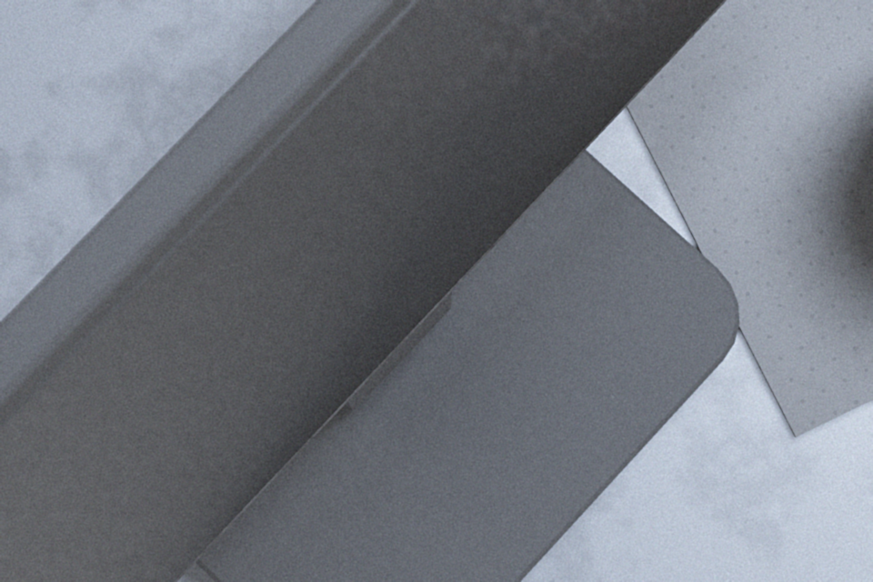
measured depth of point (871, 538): 0.707 metres
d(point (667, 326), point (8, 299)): 0.258 metres
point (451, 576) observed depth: 0.693 metres
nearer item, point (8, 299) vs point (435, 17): point (435, 17)
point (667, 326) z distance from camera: 0.708 metres
